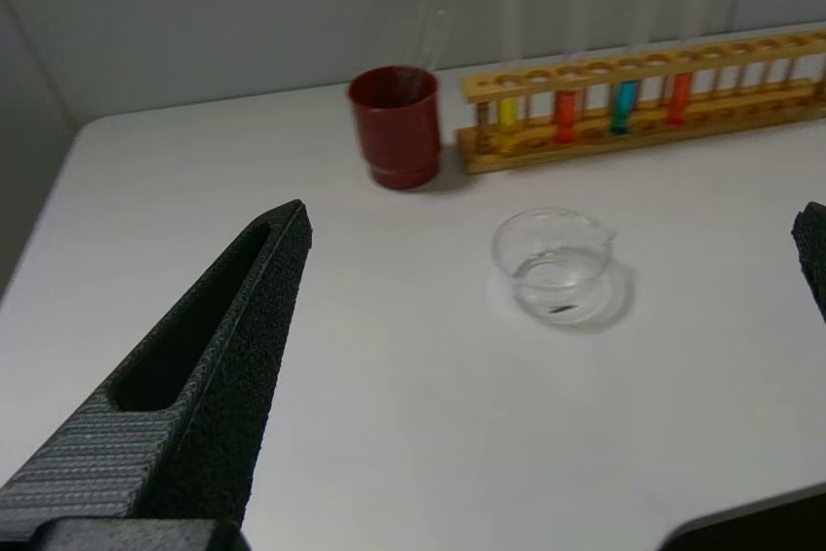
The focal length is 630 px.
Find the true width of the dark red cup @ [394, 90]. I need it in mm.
It's about 69 mm across.
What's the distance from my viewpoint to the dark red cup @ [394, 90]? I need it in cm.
57.8 cm or so.
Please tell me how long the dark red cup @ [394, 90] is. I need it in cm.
Estimated 11.1 cm.
